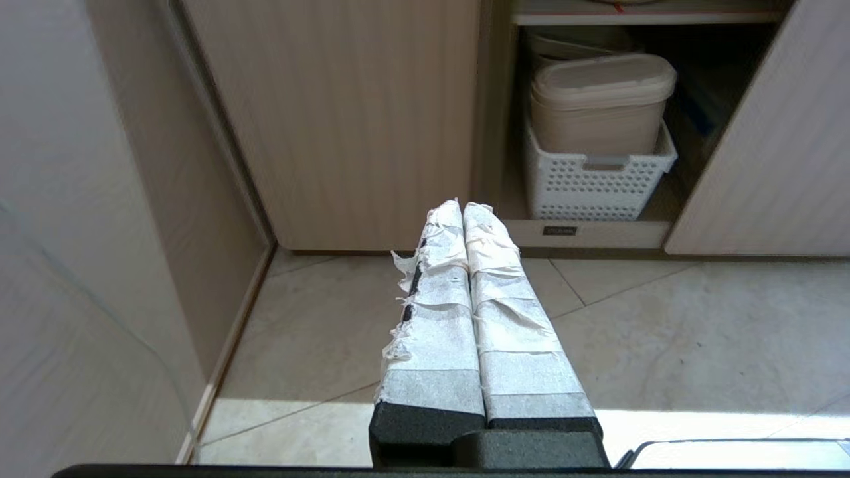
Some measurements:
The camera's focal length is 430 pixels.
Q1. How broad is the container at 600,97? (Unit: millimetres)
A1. Roughly 228 millimetres.

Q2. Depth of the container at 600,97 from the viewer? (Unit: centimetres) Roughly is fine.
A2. Roughly 74 centimetres.

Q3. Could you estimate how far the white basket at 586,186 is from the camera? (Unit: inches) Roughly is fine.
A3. Roughly 34 inches.

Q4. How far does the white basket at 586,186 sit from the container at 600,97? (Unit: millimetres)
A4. Roughly 181 millimetres.

